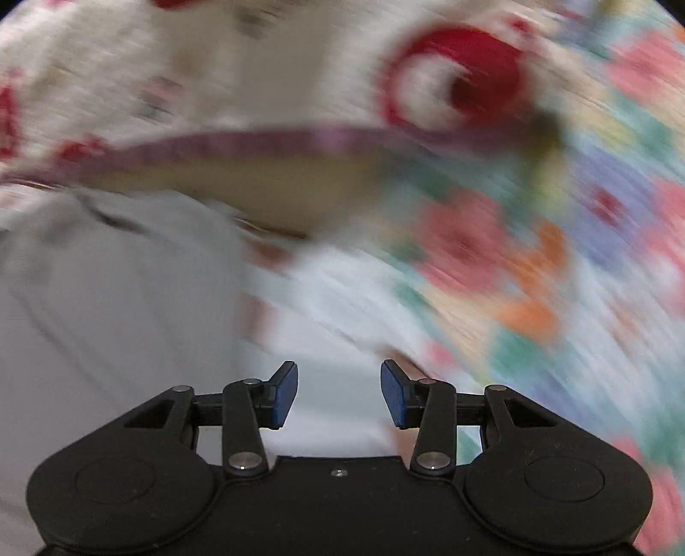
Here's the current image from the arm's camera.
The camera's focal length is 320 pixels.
Is pixel (317,44) out past 20 cm from the camera? (yes/no) Yes
I want to know how far pixel (146,129) is from the camera. Report lengths in cm. Around 39.6 cm
Please determine whether pixel (306,379) is closer to the camera than pixel (297,187). (yes/no) Yes
depth of pixel (298,132)
Report lengths in cm. Around 38.9 cm
Pixel (230,345) and pixel (251,307): which is further from the camera? Pixel (251,307)
What distance is there between pixel (146,129) and pixel (317,44) (cm)? Around 30.2 cm
Estimate, in the real 3D scene, the distance from pixel (251,307) to pixel (298,132). Report lengths in cm. Around 24.7 cm
